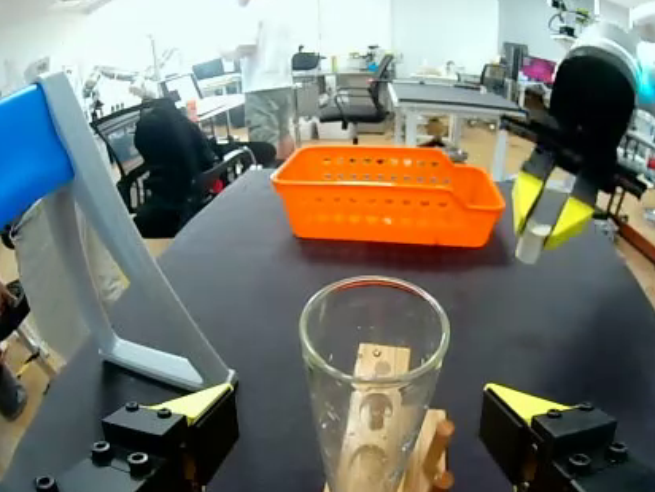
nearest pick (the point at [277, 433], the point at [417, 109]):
The point at [277, 433]
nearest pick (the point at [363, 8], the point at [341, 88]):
The point at [341, 88]
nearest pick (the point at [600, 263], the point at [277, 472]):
The point at [277, 472]
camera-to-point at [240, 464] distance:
21.0 centimetres
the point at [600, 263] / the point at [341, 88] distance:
351.6 centimetres
